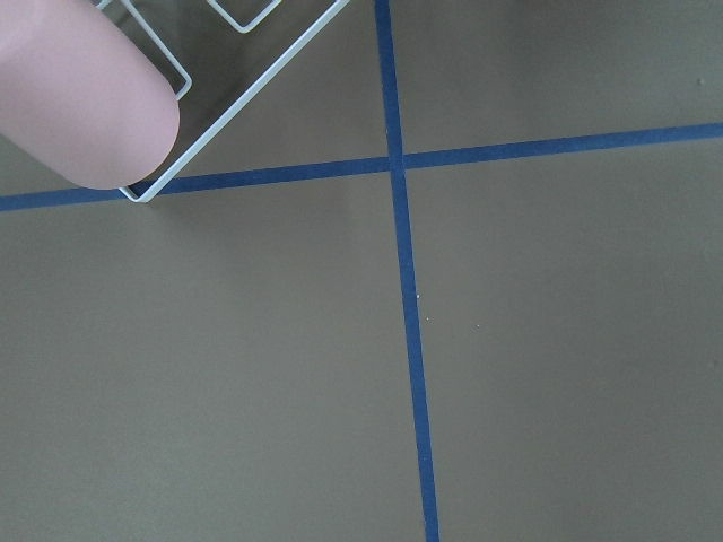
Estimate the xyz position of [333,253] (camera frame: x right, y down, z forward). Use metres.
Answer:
(-0.019, -0.014, 0.351)

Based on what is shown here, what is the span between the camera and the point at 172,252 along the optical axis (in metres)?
0.350

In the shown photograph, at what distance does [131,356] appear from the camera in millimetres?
356

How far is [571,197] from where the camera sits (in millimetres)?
350

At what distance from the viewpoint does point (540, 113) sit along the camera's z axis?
1.133 feet

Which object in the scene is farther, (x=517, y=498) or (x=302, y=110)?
(x=517, y=498)

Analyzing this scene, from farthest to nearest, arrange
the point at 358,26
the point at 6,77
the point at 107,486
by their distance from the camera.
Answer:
the point at 107,486 → the point at 358,26 → the point at 6,77

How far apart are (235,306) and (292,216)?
0.072m

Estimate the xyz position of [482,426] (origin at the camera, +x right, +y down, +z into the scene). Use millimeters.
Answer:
(83, 105, 362)

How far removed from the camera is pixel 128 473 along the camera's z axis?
1.189 ft

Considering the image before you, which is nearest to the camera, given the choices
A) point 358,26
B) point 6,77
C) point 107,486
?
point 6,77

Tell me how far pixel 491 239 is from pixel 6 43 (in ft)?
0.909

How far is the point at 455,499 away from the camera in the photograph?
0.366 m

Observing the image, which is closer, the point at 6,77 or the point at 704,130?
the point at 6,77

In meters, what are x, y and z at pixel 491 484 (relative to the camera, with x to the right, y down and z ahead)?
(0.090, 0.147, 0.366)

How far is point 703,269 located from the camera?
0.354m

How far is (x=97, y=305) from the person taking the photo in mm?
353

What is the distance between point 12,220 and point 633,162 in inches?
16.27

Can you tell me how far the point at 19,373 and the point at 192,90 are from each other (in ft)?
0.734

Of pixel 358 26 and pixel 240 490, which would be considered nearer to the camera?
pixel 358 26

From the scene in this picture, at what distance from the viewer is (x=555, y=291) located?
35.5 centimetres

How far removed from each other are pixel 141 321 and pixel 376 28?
0.248 metres

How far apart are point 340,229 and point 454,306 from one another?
9.3 centimetres
